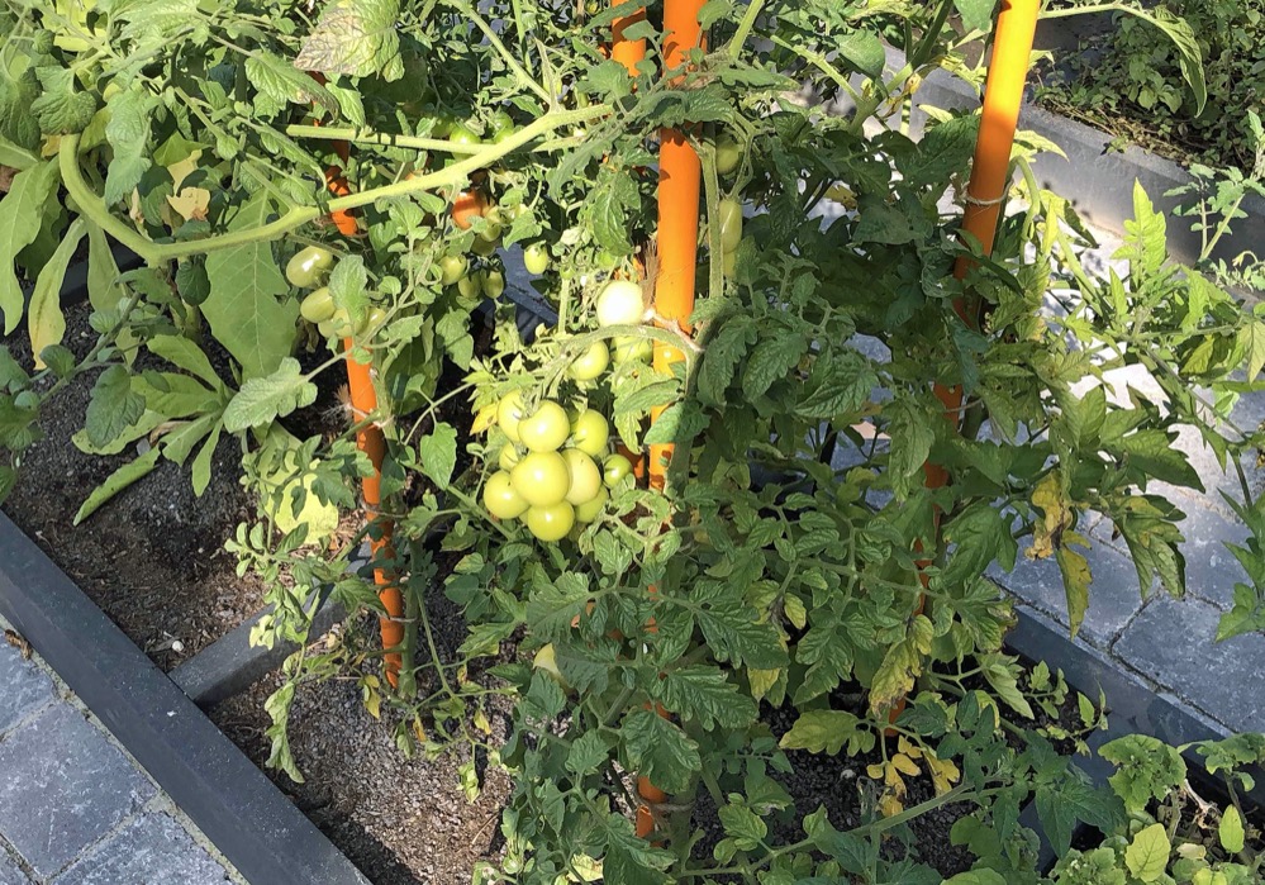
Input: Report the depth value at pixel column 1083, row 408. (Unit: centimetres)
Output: It's roughly 153.9 cm from the lens.
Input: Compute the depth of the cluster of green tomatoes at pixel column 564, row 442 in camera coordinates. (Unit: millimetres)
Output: 1633 mm, roughly.
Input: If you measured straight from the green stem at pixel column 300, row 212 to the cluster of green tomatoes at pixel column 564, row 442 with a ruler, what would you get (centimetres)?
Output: Just about 30.1 cm.
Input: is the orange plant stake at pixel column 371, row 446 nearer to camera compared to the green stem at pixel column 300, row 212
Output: No
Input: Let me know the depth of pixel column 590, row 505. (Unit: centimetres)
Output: Looks like 166.7 cm.
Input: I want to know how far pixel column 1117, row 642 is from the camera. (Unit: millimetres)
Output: It's 2350 mm away.
